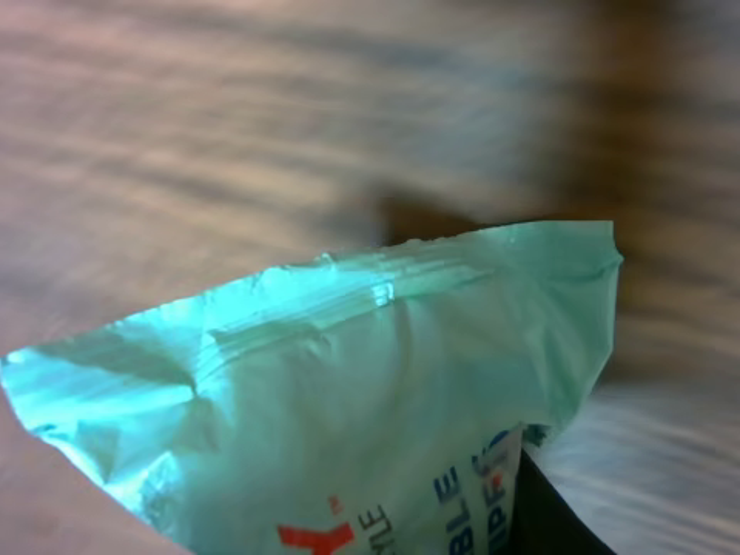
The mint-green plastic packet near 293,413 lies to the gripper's left.
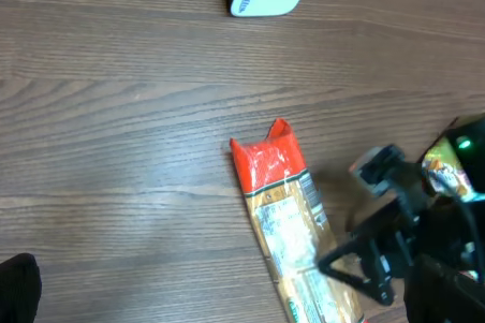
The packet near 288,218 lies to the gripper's right.
